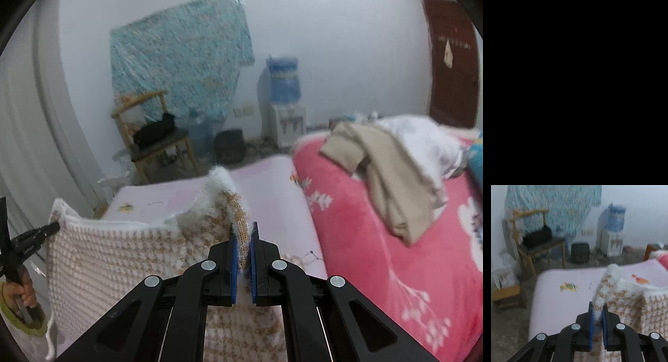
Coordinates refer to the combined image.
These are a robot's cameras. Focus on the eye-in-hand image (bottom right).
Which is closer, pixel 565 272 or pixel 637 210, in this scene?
pixel 565 272

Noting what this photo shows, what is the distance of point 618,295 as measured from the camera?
0.13 m

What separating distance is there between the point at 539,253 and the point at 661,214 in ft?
6.90

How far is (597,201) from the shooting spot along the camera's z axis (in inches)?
51.17

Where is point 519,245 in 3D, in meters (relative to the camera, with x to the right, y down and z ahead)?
(-0.604, -0.282, 0.963)

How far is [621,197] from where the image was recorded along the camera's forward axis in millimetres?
1251

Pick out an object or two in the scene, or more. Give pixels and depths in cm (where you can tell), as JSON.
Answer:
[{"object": "pink bed sheet", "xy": [567, 299], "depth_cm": 33.6}, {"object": "water dispenser", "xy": [613, 243]}]

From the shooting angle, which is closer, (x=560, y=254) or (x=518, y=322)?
(x=518, y=322)

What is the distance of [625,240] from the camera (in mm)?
1660

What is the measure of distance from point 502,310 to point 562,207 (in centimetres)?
138.3

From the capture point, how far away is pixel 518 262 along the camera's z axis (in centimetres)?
126.4

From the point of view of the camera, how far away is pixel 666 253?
0.51m

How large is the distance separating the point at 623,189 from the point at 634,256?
1.11m

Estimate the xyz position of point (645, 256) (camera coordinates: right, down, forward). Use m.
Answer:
(0.674, -0.188, 0.990)

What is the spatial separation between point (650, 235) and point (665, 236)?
469 mm

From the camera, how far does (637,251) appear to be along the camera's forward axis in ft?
5.96

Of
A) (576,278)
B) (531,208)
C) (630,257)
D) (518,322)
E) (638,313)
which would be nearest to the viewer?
(638,313)

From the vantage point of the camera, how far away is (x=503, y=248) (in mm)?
1217
